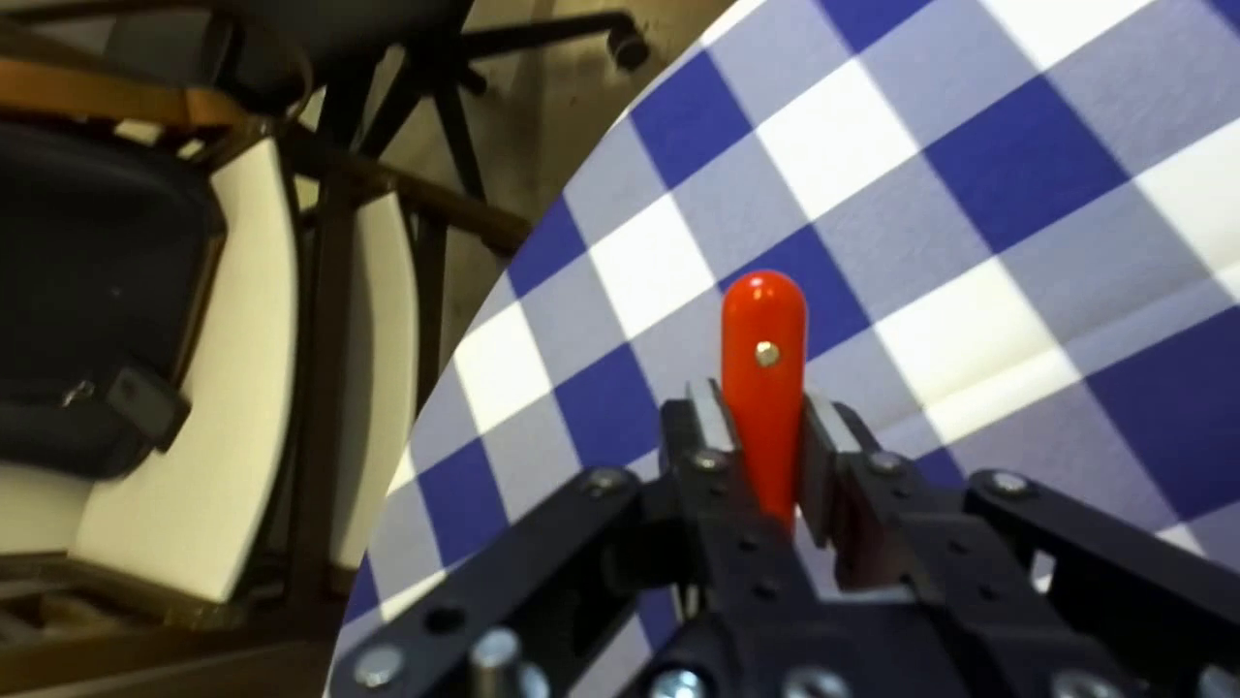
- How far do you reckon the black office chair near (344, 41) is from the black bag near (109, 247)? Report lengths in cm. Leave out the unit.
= 33.0
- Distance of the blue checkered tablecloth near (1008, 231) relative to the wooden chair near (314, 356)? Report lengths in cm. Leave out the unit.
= 70.7
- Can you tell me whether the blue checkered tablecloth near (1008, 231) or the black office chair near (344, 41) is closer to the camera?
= blue checkered tablecloth
